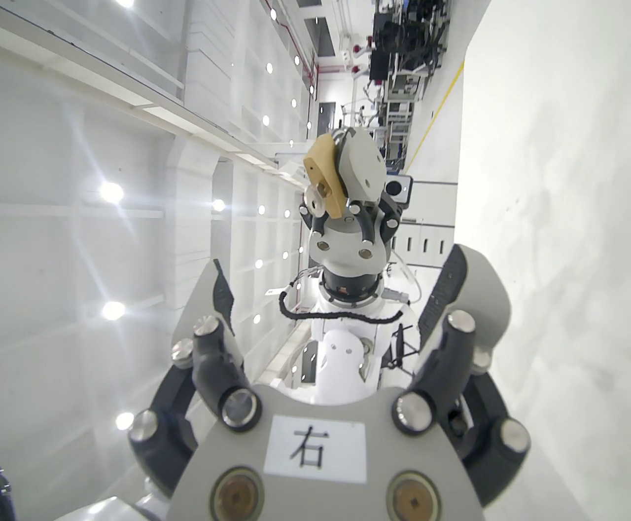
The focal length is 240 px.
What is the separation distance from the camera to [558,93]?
20.5 cm

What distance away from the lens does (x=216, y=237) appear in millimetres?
5091

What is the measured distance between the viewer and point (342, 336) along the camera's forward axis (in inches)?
12.13

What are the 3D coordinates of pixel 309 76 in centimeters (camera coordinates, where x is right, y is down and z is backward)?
(-29.4, -499.3, -671.5)

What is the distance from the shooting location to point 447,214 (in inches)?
80.89

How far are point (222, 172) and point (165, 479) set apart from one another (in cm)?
564.0

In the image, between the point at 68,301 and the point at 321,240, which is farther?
the point at 68,301

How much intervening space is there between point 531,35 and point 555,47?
2.44 inches

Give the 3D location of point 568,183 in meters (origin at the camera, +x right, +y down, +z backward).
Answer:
(0.221, -0.057, -0.196)

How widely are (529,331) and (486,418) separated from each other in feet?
0.81

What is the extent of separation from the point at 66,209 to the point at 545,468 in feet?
15.04

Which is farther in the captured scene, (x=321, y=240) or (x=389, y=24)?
(x=389, y=24)

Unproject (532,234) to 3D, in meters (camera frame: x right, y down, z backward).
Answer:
(0.230, -0.014, -0.245)

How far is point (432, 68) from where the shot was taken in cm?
409.2

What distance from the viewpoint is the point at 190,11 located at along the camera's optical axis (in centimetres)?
387.5

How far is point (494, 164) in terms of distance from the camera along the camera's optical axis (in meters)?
0.34

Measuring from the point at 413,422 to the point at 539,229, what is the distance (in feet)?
0.92

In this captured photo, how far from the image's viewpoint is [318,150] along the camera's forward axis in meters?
0.14

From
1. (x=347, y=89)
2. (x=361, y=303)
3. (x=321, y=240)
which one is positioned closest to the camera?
(x=321, y=240)

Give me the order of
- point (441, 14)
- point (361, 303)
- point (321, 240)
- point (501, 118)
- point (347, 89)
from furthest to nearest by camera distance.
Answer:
1. point (347, 89)
2. point (441, 14)
3. point (501, 118)
4. point (361, 303)
5. point (321, 240)

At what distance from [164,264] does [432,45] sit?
5.93 metres

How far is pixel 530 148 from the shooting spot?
0.832 feet

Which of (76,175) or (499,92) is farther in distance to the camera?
(76,175)
